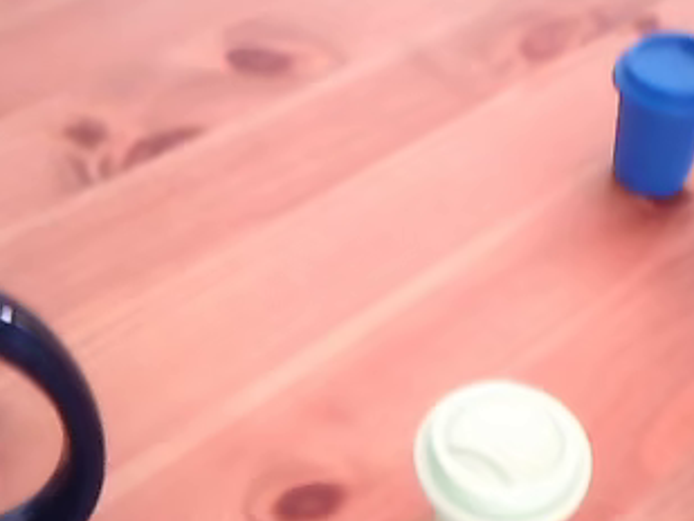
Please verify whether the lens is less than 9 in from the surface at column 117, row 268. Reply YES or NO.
NO
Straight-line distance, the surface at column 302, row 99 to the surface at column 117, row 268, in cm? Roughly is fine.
10 cm
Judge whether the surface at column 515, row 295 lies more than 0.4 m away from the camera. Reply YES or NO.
NO
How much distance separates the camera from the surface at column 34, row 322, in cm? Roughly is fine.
19 cm
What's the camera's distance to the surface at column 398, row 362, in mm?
274 mm
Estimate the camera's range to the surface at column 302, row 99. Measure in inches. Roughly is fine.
14 in
